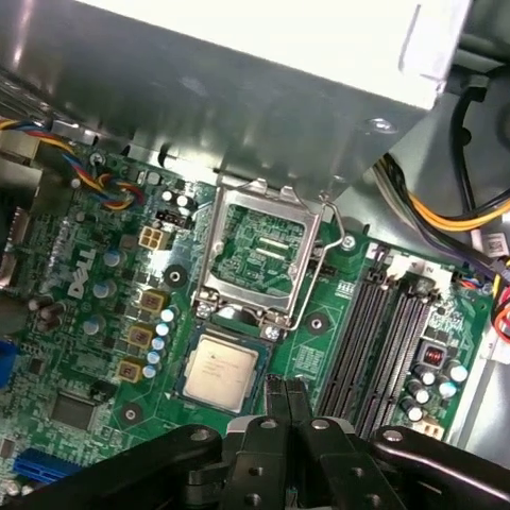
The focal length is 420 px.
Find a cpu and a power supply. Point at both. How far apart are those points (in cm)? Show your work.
Cpu: at (218, 368), depth ≈ 20.7 cm
Power supply: at (248, 64), depth ≈ 7.4 cm
Gap across the image ≈ 8.9 cm
Depth gap = 20.7 - 7.4 = 13.3 cm
Distance = sqrt(gap across the image^2 + depth gap^2) = sqrt(8.9^2 + 13.3^2) = 16.0 cm
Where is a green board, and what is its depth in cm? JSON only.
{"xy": [88, 320], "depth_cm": 21.4}
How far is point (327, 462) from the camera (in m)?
0.089
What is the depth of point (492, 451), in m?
0.226
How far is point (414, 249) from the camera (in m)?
0.217
